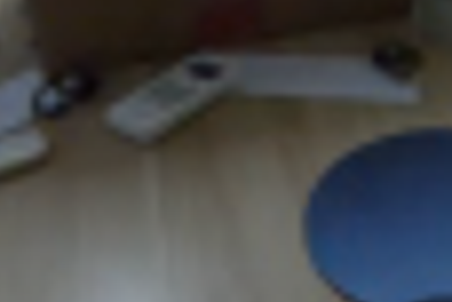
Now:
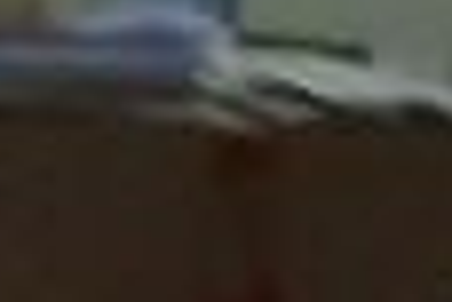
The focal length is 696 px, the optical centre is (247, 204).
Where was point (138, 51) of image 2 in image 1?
out of view
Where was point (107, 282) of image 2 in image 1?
out of view
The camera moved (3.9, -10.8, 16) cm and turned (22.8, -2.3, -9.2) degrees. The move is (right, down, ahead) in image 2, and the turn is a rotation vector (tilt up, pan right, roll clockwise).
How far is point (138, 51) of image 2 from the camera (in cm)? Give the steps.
Match in image 1: out of view, so can't triangulate
Depth ≈ 49.2 cm
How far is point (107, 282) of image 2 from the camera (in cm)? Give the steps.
Match in image 1: out of view, so can't triangulate
Depth ≈ 48.4 cm
